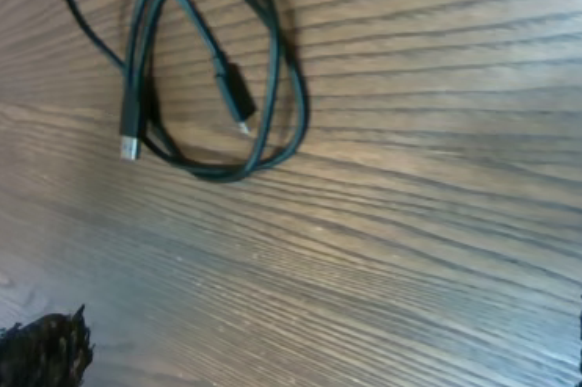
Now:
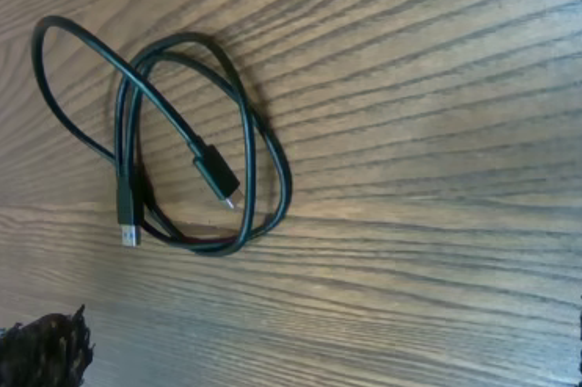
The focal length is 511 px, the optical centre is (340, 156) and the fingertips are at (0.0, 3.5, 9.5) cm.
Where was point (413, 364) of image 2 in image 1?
[402, 318]
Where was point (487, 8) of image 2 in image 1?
out of view
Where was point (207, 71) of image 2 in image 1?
out of view
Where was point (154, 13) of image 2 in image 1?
out of view
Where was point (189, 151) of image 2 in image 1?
[209, 69]
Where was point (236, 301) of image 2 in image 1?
[229, 231]
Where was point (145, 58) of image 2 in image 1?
out of view
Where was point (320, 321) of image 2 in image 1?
[313, 263]
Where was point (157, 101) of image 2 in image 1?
[190, 11]
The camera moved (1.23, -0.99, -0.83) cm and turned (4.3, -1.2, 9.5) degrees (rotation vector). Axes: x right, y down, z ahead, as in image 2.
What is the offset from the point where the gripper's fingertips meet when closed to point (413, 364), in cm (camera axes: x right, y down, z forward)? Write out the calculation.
Same point in image 1: (402, 318)
Lens distortion: small
Corrected for the turn = (402, 318) rotated by (-4.3, 1.2, -9.5) degrees = (445, 348)
Parallax in x = 445 - 413 = 32 px
Pixels from centre = 445 - 340 = 105 px
Depth = (focal length · move right - pixels from centre · move ahead) / parallax = (511 · 1.23 - 105 · (-0.83)) / 32 = (628.53 - (-87.15)) / 32 = 715.68 / 32 = 22.4 cm
Right of the camera = (x - centre x) · depth / focal length = (413 - 340) · 22.4 / 511 = 3.2 cm
Down from the camera = (y - centre y) · depth / focal length = (364 - 156) · 22.4 / 511 = 9.1 cm
Offset = (right, down, depth) - fingertips = (3.2, 9.1, 22.4) - (0.0, 3.5, 9.5) = (3.2, 5.6, 12.9) cm
Is that point where the fingertips would close? no
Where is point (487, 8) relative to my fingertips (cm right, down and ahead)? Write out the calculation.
Same point in image 1: out of view, so can't triangulate
Estimated depth ≈ 17.6 cm
Right of the camera = (x - centre x) · depth / focal length = (487 - 340) · 17.6 / 511 = 5.1 cm
Down from the camera = (y - centre y) · depth / focal length = (8 - 156) · 17.6 / 511 = -5.1 cm
Offset = (right, down, depth) - fingertips = (5.1, -5.1, 17.6) - (0.0, 3.5, 9.5) = (5.1, -8.6, 8.1) cm
Is that point where the fingertips would close? no
